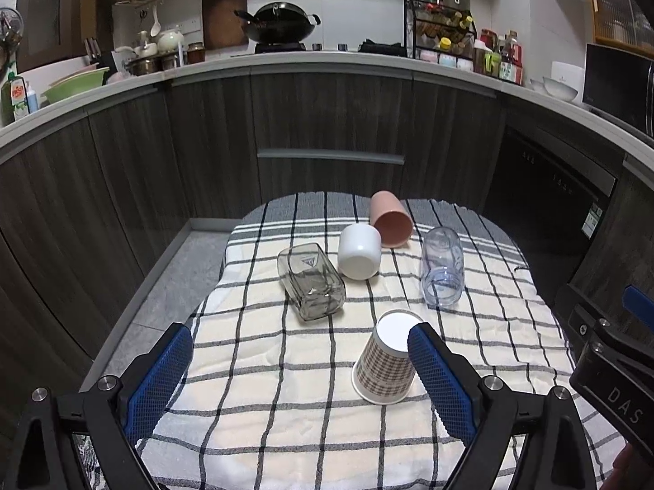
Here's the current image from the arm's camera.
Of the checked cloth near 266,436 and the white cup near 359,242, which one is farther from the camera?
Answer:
white cup
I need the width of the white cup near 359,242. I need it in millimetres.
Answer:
63
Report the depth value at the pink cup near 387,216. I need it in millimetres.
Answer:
458
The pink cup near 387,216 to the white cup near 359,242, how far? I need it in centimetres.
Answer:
10.4
